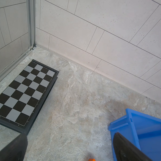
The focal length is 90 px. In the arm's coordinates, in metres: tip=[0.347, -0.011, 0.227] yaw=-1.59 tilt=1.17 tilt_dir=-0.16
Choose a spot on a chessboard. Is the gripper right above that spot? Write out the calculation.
Chessboard: at (23, 94)
Spot straight below the gripper: (49, 150)
Error right in the image: about -0.104 m
Error up in the image: about 0.130 m
Image right, in the arm's axes = (cos(yaw), sin(yaw)) = (cos(-1.59), sin(-1.59)) = (-0.019, -1.000)
Image up, in the arm's axes = (-sin(yaw), cos(yaw)) = (1.000, -0.019)
Move = error right * image right + error up * image up = -0.104 * (-0.019, -1.000) + 0.130 * (1.000, -0.019) = (0.132, 0.102) m
New position = tip + move = (0.347, -0.011) + (0.132, 0.102) = (0.479, 0.091) m
Length of the move = sqrt(0.132^2 + 0.102^2) = 0.167 m
Lined up (within 0.02 m)? 0.167 >= 0.02, so no
